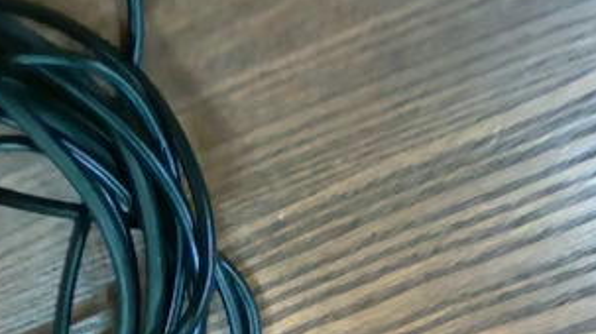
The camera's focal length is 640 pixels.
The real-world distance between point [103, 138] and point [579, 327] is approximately 4 in.
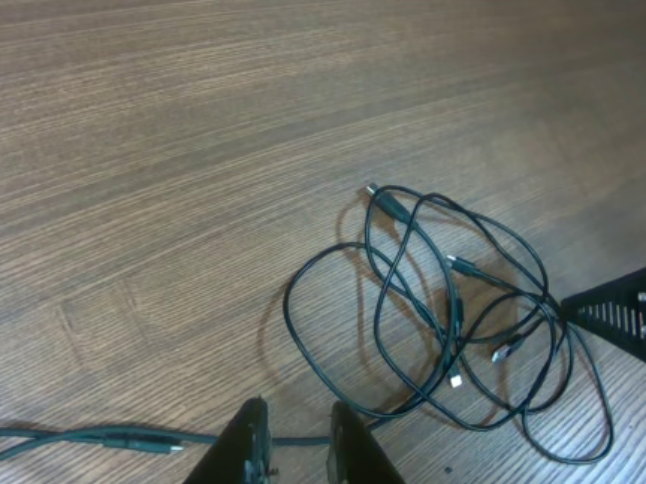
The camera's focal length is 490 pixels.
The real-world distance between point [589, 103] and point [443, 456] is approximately 17 in.
